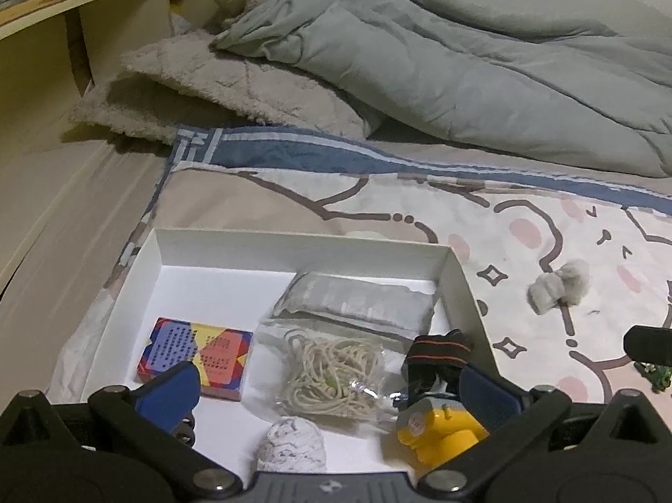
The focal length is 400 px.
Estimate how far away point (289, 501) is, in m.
0.054
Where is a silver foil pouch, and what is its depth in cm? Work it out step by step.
Position in the image: (357, 305)
Edge pixels: (285, 292), (431, 318)
Apparent size = sqrt((431 - 285)^2 + (318 - 292)^2) = 148 px
Real size: about 14.2 cm
Distance from the camera = focal length * real size / apparent size = 400 * 14.2 / 148 = 38.4 cm
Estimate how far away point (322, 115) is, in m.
0.574
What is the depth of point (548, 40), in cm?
80.6
